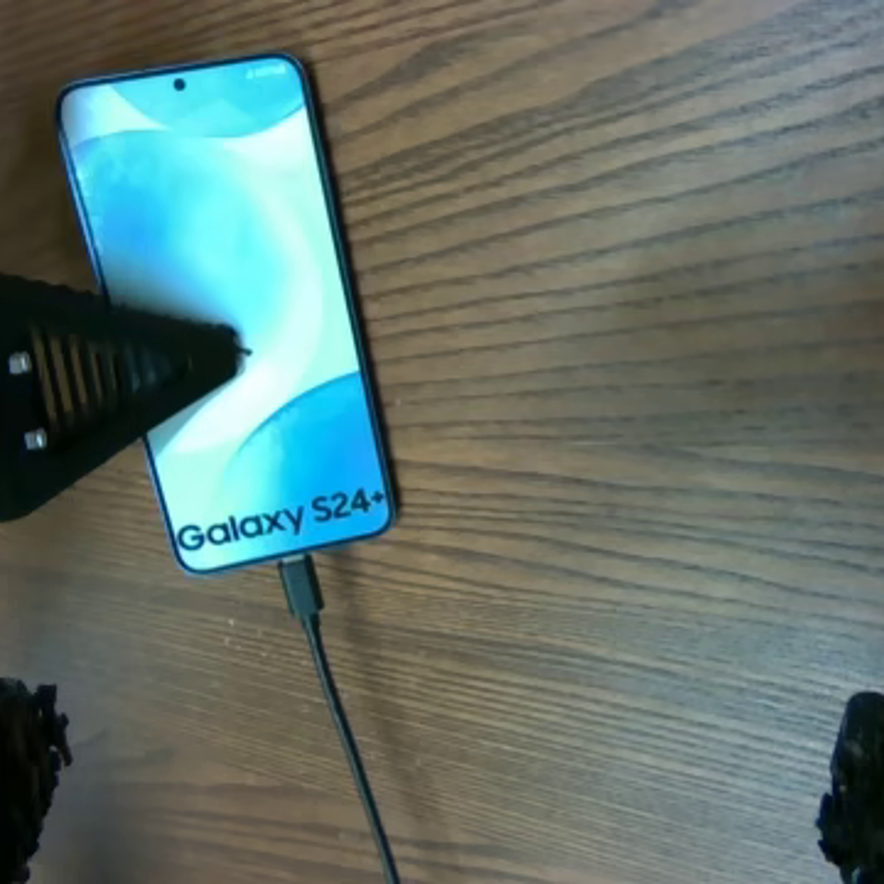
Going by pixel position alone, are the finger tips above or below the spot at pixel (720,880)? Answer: above
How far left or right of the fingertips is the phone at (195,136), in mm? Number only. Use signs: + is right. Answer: -78
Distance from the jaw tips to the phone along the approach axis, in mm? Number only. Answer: 183
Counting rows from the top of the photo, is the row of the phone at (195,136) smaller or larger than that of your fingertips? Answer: smaller
